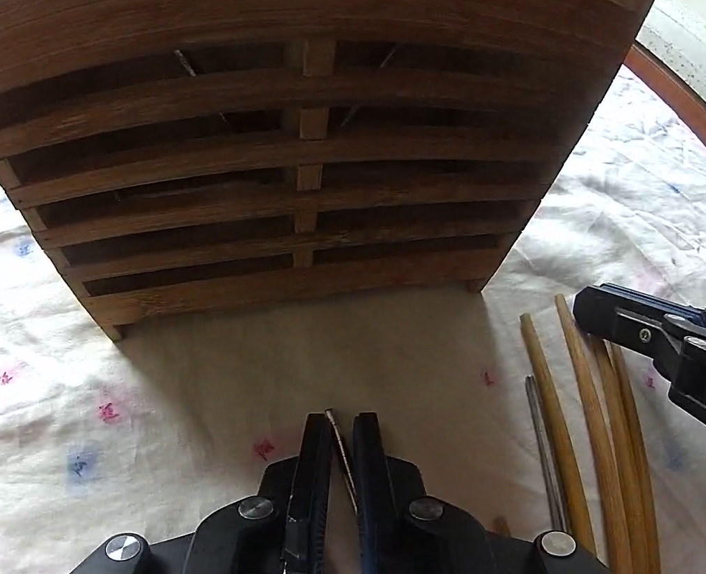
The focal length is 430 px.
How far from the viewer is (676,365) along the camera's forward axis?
4.43 inches

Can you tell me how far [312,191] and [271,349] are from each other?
2.28 inches

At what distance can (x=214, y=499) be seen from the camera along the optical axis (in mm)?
108

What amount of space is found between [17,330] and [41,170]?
0.09m

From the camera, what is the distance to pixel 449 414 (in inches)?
5.22

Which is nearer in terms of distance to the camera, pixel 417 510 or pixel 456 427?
pixel 417 510

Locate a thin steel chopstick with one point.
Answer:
(343, 457)

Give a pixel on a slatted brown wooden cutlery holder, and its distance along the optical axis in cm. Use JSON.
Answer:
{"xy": [281, 122], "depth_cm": 8.4}

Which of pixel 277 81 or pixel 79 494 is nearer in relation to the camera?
pixel 277 81

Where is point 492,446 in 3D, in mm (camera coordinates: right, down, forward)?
(46, 51, 128)

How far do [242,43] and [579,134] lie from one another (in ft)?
0.29

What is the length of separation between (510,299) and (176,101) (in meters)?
0.14

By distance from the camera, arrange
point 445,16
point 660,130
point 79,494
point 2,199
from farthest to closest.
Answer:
point 660,130 > point 2,199 > point 79,494 > point 445,16

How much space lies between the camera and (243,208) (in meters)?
0.10

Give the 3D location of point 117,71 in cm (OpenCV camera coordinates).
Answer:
(-4.1, -3.9, 6.2)

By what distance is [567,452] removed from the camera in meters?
0.13

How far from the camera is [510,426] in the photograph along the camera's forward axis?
0.436 feet

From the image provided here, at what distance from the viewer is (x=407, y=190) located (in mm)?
108

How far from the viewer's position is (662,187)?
0.23m
